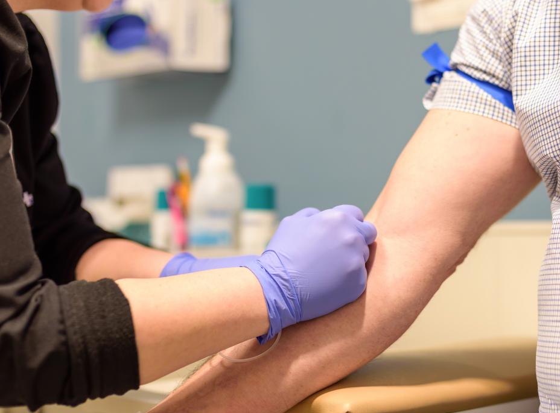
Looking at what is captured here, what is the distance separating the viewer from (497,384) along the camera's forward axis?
2.64 feet

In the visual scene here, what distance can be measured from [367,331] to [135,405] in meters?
0.29

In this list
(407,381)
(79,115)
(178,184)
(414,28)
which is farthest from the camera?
(79,115)

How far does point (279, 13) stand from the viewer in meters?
1.72

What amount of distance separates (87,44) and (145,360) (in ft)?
5.19

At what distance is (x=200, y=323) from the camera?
620 mm

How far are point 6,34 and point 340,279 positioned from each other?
40cm

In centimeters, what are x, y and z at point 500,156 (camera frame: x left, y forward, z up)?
(-25, 81, 6)

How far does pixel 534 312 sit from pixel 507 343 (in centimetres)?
23

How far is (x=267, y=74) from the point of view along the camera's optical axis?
1746mm

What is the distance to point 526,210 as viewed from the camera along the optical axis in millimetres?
1305

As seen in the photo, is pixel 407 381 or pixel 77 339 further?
pixel 407 381

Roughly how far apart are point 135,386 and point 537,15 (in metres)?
0.56

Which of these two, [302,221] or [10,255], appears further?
[302,221]

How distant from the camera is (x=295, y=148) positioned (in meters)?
1.68

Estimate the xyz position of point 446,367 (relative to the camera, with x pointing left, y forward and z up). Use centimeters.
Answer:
(-19, 82, -18)

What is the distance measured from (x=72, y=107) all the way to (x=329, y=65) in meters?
1.00

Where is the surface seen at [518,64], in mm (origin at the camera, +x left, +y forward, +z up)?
(-252, 767, 150)

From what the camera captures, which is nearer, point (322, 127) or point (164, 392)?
point (164, 392)

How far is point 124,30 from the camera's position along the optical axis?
1883 millimetres

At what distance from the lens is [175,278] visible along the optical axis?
0.65 metres

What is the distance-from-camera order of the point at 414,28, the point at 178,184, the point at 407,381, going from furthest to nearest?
the point at 178,184
the point at 414,28
the point at 407,381

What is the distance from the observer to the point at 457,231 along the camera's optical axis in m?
0.81
